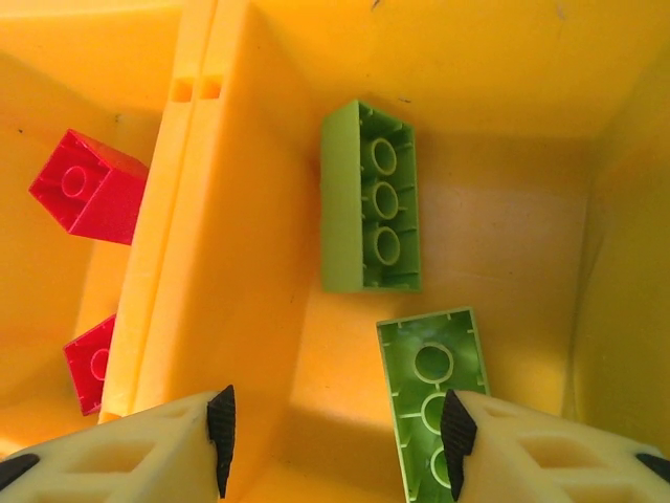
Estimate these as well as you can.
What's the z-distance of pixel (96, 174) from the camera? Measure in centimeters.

16.6

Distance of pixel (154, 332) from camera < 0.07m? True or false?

false

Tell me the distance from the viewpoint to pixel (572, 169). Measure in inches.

5.8

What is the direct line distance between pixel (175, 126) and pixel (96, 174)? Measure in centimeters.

8.0

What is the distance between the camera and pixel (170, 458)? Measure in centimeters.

6.3

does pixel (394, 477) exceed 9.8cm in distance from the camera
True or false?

true

